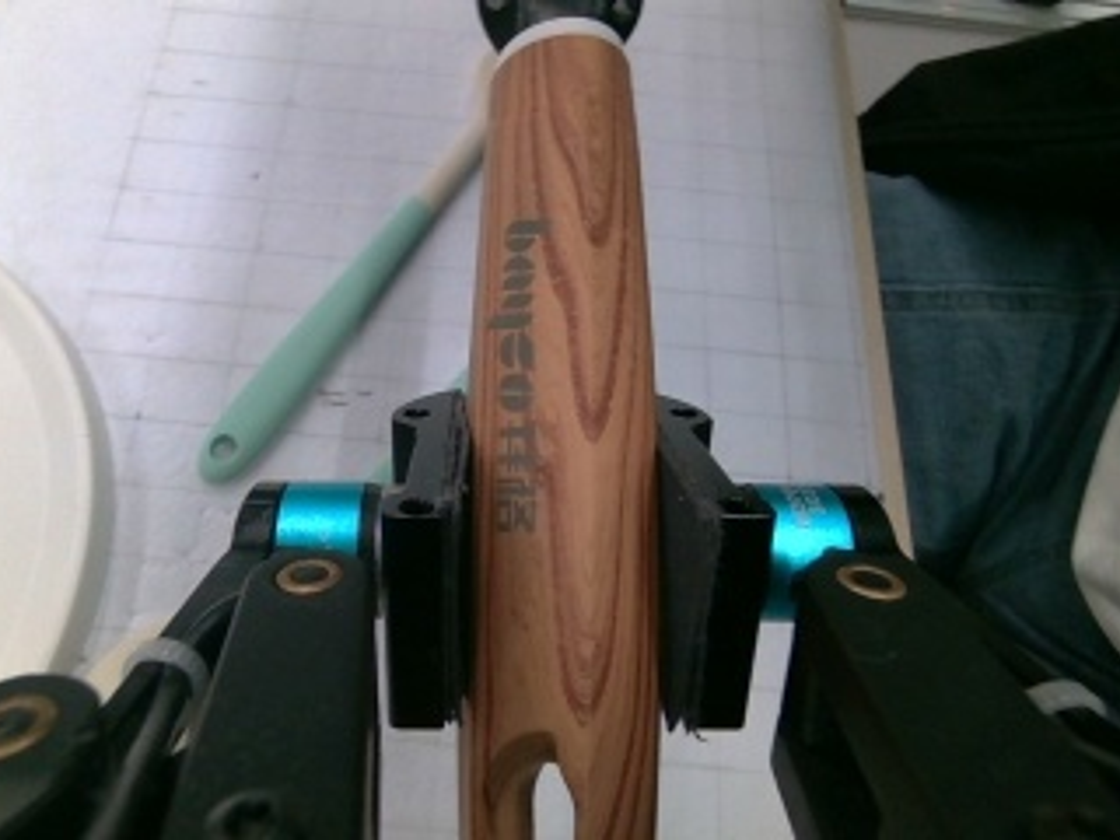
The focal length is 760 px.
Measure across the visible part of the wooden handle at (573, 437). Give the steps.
Actual span ≈ 2.2 cm
Opposite edges: (474, 437), (652, 437)
Span in pixels = 652 - 474 = 178 px
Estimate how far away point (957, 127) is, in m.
0.333
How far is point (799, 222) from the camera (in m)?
0.250
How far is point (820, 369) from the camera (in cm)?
23.2
